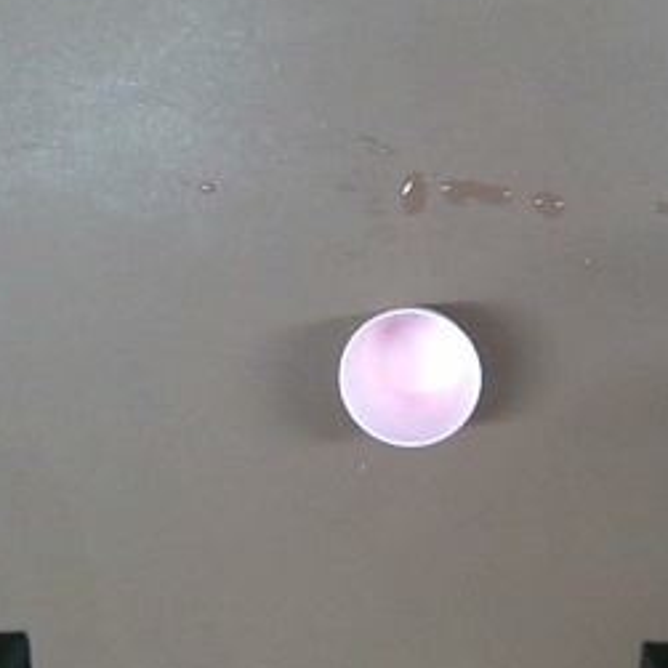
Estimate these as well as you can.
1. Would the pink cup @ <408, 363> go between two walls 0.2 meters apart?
yes
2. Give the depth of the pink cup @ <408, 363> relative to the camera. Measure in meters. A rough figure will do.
0.64 meters
